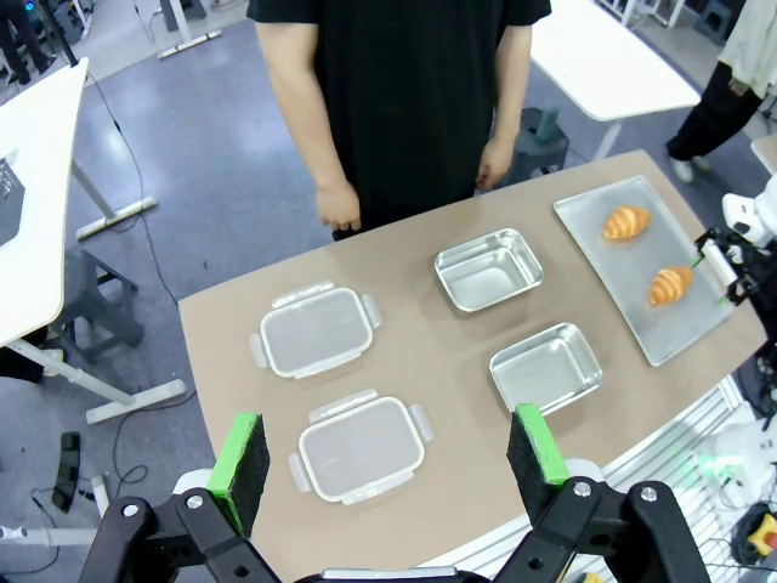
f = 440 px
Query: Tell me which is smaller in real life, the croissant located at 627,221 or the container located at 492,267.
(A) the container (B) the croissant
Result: (B) the croissant
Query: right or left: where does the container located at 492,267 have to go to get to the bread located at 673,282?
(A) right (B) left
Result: (A) right
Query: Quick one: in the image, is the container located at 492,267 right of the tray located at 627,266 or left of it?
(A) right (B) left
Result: (B) left
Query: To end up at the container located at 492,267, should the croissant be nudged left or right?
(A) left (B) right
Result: (A) left
